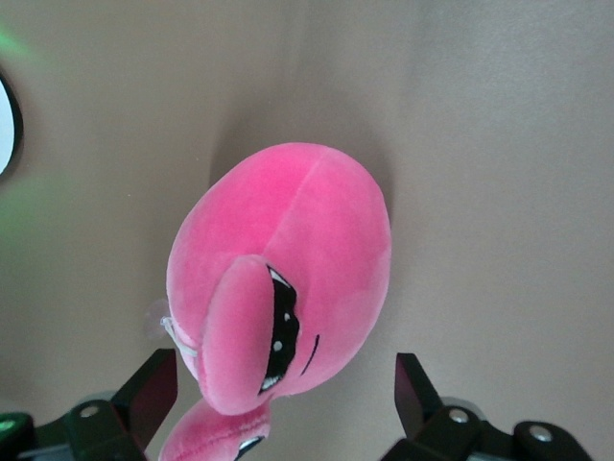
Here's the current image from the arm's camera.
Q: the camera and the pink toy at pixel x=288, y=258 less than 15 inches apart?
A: yes
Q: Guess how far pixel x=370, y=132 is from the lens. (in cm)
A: 26.9
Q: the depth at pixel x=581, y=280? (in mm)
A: 256
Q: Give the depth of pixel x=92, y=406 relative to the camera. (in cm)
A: 10.6
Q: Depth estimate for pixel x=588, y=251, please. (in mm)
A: 250
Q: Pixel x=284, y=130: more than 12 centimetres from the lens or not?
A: yes
